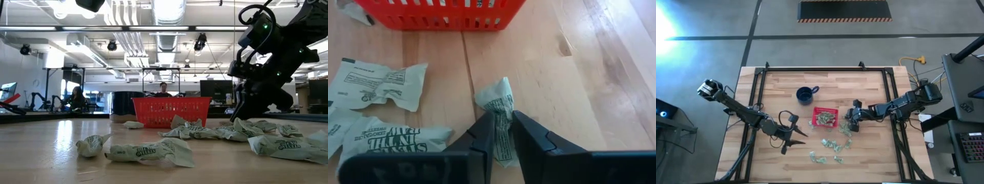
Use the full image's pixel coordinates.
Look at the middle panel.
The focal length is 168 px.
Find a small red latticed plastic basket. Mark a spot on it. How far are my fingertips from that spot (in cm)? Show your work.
Where the fingertips would meet: at (507, 119), depth ≈ 10.9 cm
Small red latticed plastic basket: at (441, 12), depth ≈ 10.2 cm
Ahead = object depth - fingertip depth = 10.2 - 10.9 = -0.7 cm
Right of the fingertips ≈ -4.1 cm
Down from the fingertips ≈ -6.7 cm
Total distance = √(ahead² + right² + down²) = √((-0.7)² + (-4.1)² + (-6.7)²) = 7.9 cm
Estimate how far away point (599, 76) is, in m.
0.134
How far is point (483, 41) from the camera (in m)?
0.130
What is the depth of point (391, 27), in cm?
11.5
